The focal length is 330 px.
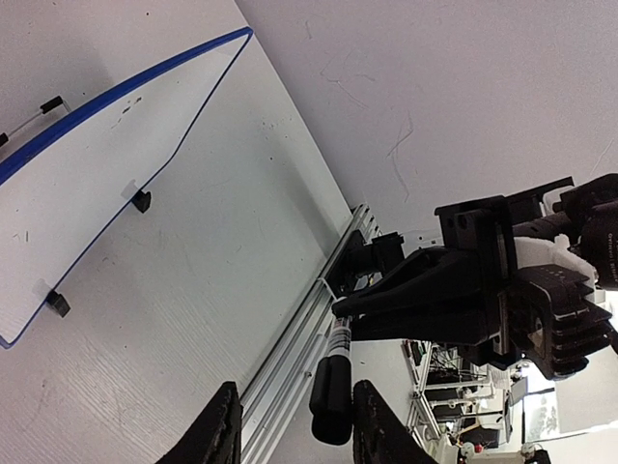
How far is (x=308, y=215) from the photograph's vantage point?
2.141 feet

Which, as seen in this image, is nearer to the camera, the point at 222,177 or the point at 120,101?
the point at 120,101

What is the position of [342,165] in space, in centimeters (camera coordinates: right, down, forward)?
(10.2, -14.8, 79.7)

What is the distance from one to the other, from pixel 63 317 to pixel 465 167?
0.770m

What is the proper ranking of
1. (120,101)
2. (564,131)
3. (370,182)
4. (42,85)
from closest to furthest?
(120,101) → (42,85) → (564,131) → (370,182)

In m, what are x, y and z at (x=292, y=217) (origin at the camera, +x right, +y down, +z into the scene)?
(-0.016, -0.016, 0.606)

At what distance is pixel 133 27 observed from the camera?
16.00 inches

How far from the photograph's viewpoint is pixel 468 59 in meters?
0.565

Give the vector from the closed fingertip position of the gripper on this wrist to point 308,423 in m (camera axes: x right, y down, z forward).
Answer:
(0.012, 0.270, 0.377)

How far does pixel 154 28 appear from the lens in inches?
17.36

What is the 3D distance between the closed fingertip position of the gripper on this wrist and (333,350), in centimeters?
3.4

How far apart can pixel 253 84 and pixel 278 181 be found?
0.213 meters

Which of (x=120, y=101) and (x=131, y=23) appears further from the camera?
(x=131, y=23)

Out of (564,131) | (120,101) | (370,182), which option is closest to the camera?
(120,101)

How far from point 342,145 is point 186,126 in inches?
19.37

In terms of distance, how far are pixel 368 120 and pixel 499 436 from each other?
2.823 meters

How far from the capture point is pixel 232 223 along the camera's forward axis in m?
0.481

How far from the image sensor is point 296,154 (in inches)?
26.89

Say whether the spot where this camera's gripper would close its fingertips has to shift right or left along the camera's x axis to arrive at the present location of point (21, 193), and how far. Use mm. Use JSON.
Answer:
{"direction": "left", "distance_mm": 118}

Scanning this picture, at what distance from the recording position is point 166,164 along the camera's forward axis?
0.409 meters

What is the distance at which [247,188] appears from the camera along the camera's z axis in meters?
0.530

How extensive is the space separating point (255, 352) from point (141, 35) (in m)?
0.515

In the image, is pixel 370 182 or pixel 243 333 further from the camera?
pixel 370 182

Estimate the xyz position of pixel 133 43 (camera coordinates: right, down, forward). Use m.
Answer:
(-0.253, -0.275, 0.402)

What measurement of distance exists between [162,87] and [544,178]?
0.761 metres

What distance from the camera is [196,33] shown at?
52.3cm

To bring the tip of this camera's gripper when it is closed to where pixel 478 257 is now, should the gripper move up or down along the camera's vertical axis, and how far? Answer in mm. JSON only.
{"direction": "up", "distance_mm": 36}
